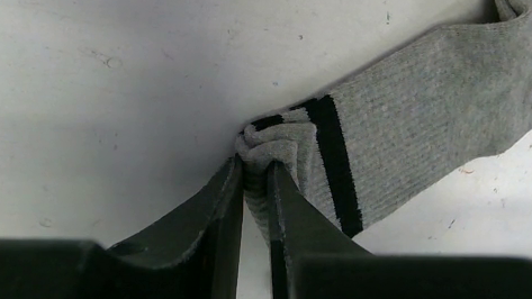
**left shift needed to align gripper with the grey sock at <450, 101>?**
no

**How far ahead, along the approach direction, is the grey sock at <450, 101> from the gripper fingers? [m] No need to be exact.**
0.04

